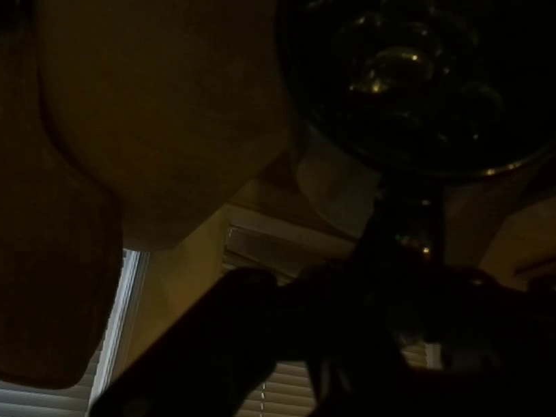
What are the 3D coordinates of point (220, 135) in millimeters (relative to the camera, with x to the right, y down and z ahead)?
(-50, -63, 431)

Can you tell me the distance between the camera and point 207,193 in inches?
22.13

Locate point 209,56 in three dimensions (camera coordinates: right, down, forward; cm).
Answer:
(-4.6, -10.2, 33.8)

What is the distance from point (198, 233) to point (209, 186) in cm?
55.0

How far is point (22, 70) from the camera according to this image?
1.564 ft

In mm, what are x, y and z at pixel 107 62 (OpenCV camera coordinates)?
(-129, -111, 383)

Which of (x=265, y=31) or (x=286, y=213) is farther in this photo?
(x=286, y=213)

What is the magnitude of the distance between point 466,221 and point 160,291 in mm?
592

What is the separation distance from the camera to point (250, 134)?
42.8 centimetres

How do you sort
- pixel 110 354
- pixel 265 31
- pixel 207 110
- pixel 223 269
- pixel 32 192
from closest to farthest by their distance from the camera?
pixel 265 31 → pixel 207 110 → pixel 32 192 → pixel 110 354 → pixel 223 269

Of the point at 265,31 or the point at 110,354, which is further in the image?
the point at 110,354

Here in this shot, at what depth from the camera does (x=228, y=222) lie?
44.54 inches

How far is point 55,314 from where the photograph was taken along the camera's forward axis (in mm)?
546

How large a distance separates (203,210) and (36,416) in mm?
513

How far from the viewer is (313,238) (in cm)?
117.7

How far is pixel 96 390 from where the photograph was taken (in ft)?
2.944

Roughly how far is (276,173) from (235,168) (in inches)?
26.53

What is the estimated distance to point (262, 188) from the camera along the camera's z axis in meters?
1.144

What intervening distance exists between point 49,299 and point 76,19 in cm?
30.3

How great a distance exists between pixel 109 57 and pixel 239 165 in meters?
0.162

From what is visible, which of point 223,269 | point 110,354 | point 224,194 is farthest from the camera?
point 223,269

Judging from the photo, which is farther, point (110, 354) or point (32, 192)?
point (110, 354)

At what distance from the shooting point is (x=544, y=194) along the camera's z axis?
0.732 metres
